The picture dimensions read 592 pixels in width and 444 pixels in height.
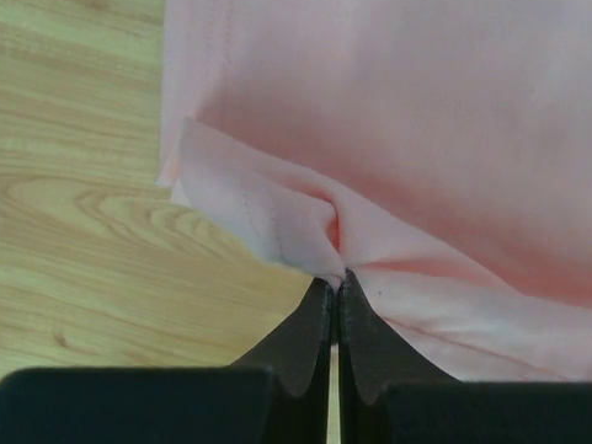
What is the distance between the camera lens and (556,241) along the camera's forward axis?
0.202m

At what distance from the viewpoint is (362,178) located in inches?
7.86

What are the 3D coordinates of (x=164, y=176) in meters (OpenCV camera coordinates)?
(-0.056, -0.019, 0.210)

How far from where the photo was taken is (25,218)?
224mm

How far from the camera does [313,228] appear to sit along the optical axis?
7.04 inches

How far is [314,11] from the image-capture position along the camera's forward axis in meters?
0.177

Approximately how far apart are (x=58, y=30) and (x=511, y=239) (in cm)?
20.2

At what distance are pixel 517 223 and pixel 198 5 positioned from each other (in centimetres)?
15.6

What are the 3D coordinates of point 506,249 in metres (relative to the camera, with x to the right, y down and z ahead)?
(0.093, 0.012, 0.205)

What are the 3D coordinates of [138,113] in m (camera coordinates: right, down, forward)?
(-0.063, -0.044, 0.200)

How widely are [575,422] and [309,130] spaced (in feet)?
0.568

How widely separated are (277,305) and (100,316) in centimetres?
8.8

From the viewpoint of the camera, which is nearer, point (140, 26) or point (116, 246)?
point (140, 26)

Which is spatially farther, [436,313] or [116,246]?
[116,246]

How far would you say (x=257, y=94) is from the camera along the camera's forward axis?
191 millimetres

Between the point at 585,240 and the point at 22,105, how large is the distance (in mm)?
244

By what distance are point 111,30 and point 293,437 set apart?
0.182m

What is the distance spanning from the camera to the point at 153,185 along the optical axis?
0.212 meters

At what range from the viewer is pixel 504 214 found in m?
0.200

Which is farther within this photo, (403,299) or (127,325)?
(127,325)

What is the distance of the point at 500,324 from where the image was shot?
0.209 meters

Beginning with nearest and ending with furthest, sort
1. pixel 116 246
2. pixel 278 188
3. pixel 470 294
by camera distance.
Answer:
1. pixel 278 188
2. pixel 470 294
3. pixel 116 246

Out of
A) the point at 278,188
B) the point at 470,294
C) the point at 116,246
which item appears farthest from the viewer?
the point at 116,246
